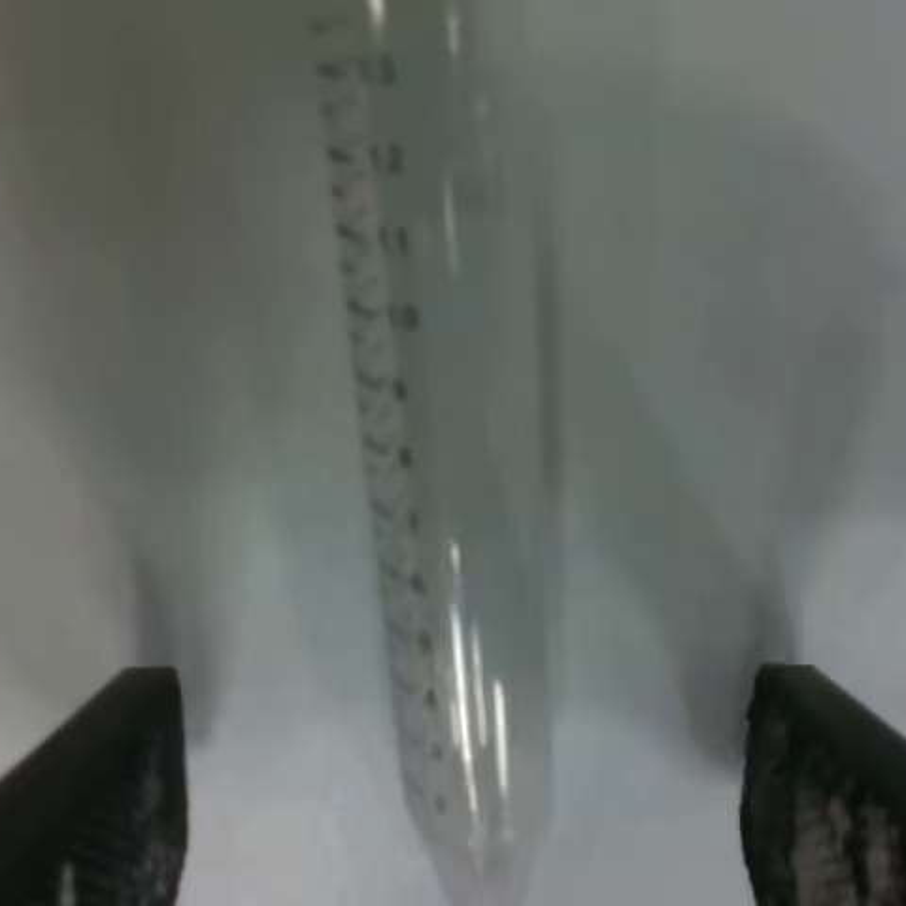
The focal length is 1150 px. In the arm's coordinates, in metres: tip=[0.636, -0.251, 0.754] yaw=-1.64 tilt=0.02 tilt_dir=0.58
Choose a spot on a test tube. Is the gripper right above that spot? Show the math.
Test tube: pixel (433, 474)
Going straight down, the gripper lands at: (448, 693)
Gap right in the image ~ -0.002 m
Gap up in the image ~ 0.027 m
Image right, in the arm's axes = (cos(yaw), sin(yaw)) = (cos(-1.64), sin(-1.64)) = (-0.069, -0.998)
Image up, in the arm's axes = (-sin(yaw), cos(yaw)) = (0.998, -0.069)
Move = gap right * image right + gap up * image up = -0.002 * (-0.069, -0.998) + 0.027 * (0.998, -0.069) = (0.027, 0.000) m
Goal = tip + move = (0.636, -0.251) + (0.027, 0.000) = (0.663, -0.251) m
Distance to move = sqrt(0.027**2 + 0.000**2) = 0.027 m
Lined up (within 0.02 m)? 0.027 >= 0.02, so no
